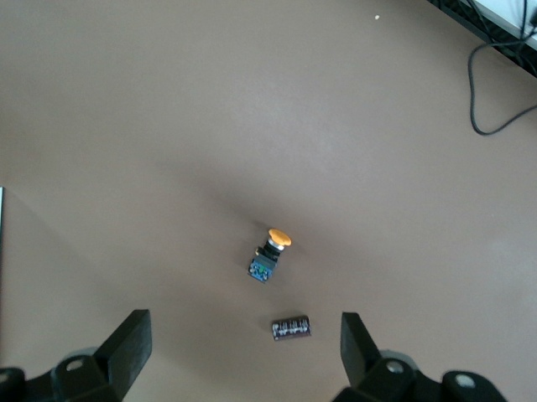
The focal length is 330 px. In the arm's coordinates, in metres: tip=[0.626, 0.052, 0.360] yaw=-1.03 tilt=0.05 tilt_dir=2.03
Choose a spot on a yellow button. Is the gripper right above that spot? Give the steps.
Yellow button: pixel (278, 236)
Where the gripper would land: (272, 214)
Error right in the picture ≈ 0.010 m
Error up in the picture ≈ -0.030 m
Picture right, in the arm's axes = (cos(yaw), sin(yaw)) = (cos(-1.03), sin(-1.03)) = (0.515, -0.857)
Picture up, in the arm's axes = (-sin(yaw), cos(yaw)) = (0.857, 0.515)
Move = error right * picture right + error up * picture up = 0.010 * (0.515, -0.857) + (-0.030) * (0.857, 0.515) = (-0.021, -0.024) m
Goal = tip + move = (0.626, 0.052) + (-0.021, -0.024) = (0.605, 0.028) m
Distance to move = sqrt((-0.021)^2 + (-0.024)^2) = 0.032 m
Lined up (within 0.02 m)? 0.032 >= 0.02, so no
